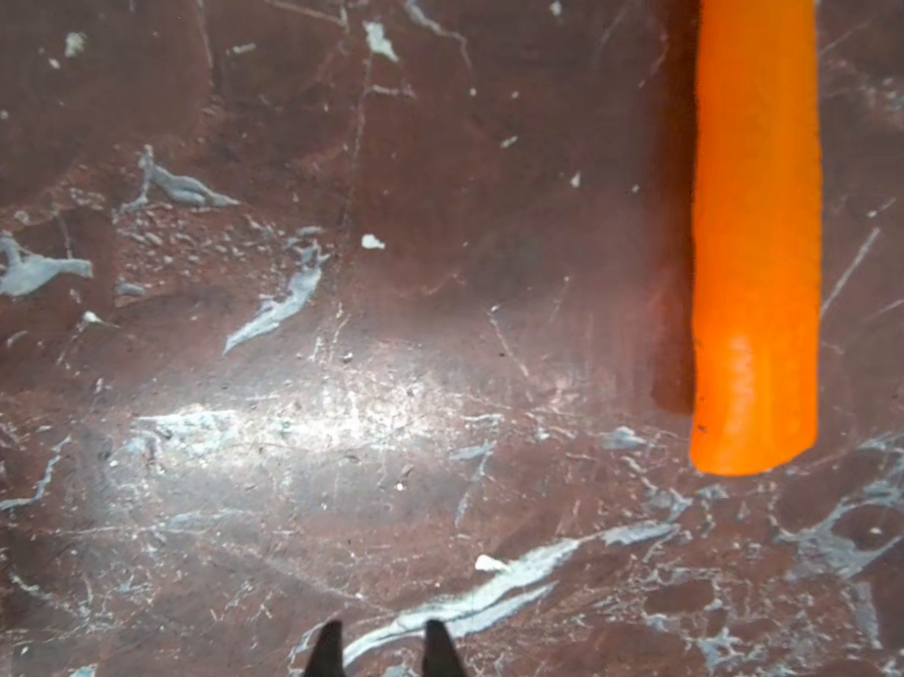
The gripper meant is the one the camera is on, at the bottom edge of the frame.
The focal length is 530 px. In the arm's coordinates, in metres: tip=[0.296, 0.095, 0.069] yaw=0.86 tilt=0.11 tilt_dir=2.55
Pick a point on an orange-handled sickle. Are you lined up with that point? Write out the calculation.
Orange-handled sickle: pixel (757, 201)
Where the gripper would land: (388, 458)
Gap right in the picture ≈ 0.075 m
Gap up in the picture ≈ 0.069 m
Picture right, in the arm's axes = (cos(yaw), sin(yaw)) = (cos(0.86), sin(0.86)) = (0.652, 0.758)
Picture up, in the arm's axes = (-sin(yaw), cos(yaw)) = (-0.758, 0.652)
Move = gap right × picture right + gap up × picture up = 0.075 × (0.652, 0.758) + 0.069 × (-0.758, 0.652) = (-0.003, 0.102) m
Target = tip + move = (0.296, 0.095) + (-0.003, 0.102) = (0.293, 0.197) m
Distance to move = √((-0.003)² + 0.102²) = 0.102 m
Lined up (within 0.02 m)? 0.102 ≥ 0.02, so no
